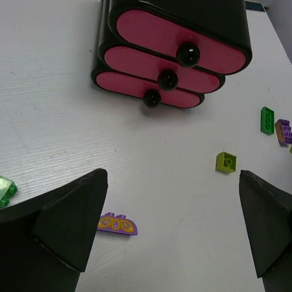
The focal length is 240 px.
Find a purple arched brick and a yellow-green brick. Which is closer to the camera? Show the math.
Purple arched brick: pixel (117, 224), depth ≈ 31.2 cm
Yellow-green brick: pixel (227, 162), depth ≈ 46.1 cm
Comparison: 31.2 < 46.1
Answer: purple arched brick
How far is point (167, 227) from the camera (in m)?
0.377
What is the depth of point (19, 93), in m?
0.332
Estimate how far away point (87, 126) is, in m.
0.365
